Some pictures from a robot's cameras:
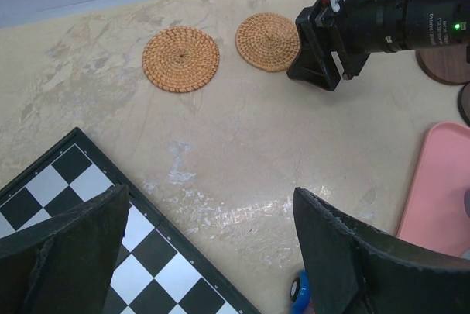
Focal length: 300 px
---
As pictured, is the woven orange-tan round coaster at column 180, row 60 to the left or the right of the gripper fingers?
Left
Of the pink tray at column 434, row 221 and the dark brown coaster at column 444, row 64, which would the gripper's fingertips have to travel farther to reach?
The dark brown coaster
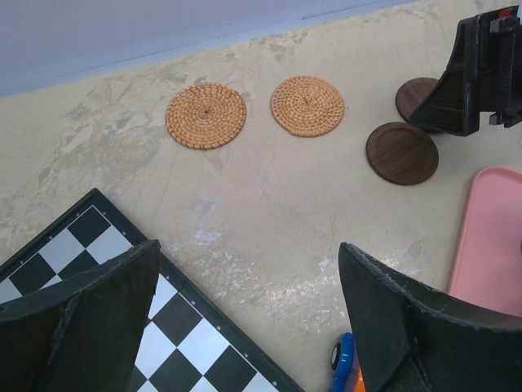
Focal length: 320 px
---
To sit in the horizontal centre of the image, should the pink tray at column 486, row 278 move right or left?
Left
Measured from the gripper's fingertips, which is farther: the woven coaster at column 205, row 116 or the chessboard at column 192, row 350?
The woven coaster
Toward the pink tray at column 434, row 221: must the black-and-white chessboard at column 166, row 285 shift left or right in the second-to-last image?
Right
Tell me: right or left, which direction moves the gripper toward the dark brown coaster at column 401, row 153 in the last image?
Right
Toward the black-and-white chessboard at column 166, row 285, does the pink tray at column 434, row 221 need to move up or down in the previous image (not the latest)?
Down
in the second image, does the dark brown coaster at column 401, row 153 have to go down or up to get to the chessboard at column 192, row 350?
Down
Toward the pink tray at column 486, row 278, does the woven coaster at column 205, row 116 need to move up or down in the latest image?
Down
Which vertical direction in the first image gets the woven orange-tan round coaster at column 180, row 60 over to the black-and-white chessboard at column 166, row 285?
Down
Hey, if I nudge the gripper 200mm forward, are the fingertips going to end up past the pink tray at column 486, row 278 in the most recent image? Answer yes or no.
Yes
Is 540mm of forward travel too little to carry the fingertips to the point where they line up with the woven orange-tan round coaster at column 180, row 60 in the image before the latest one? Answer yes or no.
No
